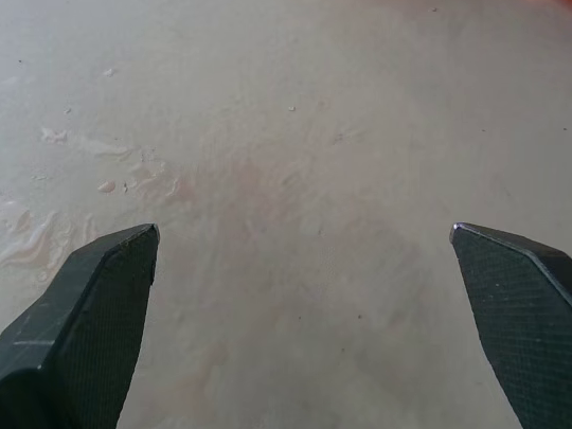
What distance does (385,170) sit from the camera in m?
0.143

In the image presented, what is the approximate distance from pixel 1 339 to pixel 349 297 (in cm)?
8.8

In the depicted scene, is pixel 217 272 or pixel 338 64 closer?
pixel 217 272

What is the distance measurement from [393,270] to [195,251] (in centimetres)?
6.0

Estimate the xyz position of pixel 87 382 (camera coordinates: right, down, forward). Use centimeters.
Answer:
(-3.1, 2.6, 6.3)

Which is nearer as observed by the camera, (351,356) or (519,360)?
(519,360)

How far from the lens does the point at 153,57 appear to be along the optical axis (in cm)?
15.5

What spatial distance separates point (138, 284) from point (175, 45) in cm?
11.0

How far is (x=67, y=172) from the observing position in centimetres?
13.1

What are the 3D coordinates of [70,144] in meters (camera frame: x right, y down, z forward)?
(-0.072, -0.023, 0.136)

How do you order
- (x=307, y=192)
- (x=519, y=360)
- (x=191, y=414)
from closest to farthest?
(x=519, y=360)
(x=191, y=414)
(x=307, y=192)

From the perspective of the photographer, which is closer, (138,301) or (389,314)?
(138,301)

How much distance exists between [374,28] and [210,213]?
4.18 inches

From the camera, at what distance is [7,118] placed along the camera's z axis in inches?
5.42

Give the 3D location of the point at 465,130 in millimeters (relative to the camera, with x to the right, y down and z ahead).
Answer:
(65, -31, 154)

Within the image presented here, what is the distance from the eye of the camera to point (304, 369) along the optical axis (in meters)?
0.112

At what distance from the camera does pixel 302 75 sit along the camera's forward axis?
158 millimetres

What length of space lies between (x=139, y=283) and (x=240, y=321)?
38 millimetres

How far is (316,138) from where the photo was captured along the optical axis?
0.147 metres

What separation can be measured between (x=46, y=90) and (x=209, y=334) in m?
0.105

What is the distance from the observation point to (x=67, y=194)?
5.01 inches

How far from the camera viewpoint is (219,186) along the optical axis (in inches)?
5.30

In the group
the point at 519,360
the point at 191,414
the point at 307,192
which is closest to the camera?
the point at 519,360
